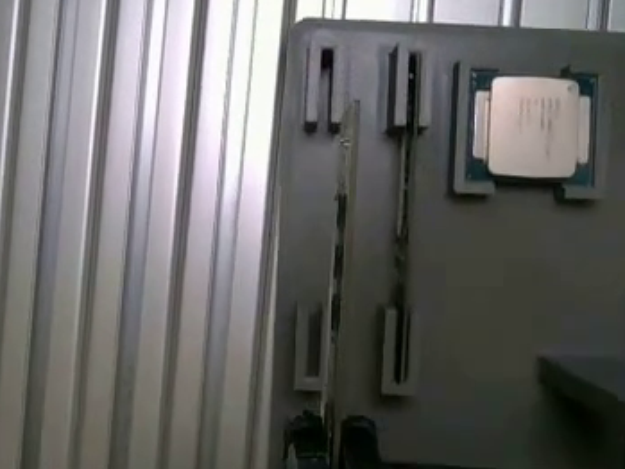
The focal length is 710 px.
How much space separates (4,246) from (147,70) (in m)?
0.104

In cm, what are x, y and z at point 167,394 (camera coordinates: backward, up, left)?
(-31.6, -7.3, 6.6)

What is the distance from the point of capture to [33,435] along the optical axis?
31.2 cm

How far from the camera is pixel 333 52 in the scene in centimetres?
31.1

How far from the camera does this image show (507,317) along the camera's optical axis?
321mm

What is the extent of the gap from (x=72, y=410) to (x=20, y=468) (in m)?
0.035

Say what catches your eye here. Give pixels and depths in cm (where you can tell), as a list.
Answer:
- square processor chip (534, 127): 31.0 cm
- ram (337, 247)
- slotted grey tray (507, 285): 32.1 cm

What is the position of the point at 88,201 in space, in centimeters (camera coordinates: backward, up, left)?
(-31.7, 1.5, 10.2)

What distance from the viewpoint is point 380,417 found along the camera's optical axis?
0.316 meters

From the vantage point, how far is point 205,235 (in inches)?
12.57

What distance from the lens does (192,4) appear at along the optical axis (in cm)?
32.2

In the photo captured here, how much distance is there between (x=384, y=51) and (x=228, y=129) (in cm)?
7.9

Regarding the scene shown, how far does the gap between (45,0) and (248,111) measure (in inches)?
4.20

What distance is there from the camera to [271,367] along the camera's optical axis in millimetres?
320

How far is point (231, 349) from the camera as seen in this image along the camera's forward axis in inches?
12.55
